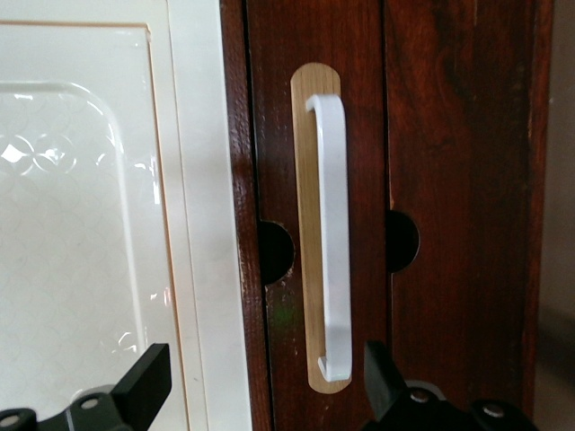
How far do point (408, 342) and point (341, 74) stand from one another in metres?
0.18

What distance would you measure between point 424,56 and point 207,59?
0.13 m

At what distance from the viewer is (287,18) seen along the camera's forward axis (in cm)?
19.3

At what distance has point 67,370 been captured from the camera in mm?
210

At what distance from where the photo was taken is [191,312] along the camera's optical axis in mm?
214

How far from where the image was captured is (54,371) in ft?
0.69

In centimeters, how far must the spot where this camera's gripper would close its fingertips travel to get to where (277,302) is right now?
5.6

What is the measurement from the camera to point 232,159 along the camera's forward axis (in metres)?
0.20

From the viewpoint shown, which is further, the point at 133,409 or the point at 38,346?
the point at 38,346

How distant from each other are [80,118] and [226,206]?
0.09 meters

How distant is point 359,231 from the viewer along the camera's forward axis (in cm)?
21.6

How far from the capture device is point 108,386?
0.700 ft

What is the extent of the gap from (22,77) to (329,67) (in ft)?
0.54

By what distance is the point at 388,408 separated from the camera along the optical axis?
108mm

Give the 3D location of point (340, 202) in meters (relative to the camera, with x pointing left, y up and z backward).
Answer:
(-0.026, 0.009, -0.180)

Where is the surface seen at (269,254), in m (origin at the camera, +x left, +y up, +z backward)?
(0.012, -0.021, -0.215)

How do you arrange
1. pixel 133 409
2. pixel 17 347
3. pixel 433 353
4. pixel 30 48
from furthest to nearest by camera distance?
pixel 433 353 > pixel 17 347 > pixel 30 48 > pixel 133 409

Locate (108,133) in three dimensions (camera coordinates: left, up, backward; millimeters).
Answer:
(101, 48, -192)

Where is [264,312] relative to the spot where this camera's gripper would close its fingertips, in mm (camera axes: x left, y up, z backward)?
(4, -6, -57)

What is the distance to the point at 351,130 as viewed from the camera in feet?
0.68

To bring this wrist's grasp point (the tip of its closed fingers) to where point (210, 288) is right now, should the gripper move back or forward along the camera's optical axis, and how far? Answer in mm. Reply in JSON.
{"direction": "forward", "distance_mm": 49}

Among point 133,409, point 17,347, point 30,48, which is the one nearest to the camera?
point 133,409

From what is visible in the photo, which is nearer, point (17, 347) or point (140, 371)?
point (140, 371)

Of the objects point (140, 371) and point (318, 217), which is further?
point (318, 217)

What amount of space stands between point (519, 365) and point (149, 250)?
0.873 ft

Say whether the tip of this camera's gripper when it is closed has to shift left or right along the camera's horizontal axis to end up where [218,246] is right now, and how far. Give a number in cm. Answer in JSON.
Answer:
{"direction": "left", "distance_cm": 3.1}

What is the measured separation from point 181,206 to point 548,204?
0.765ft
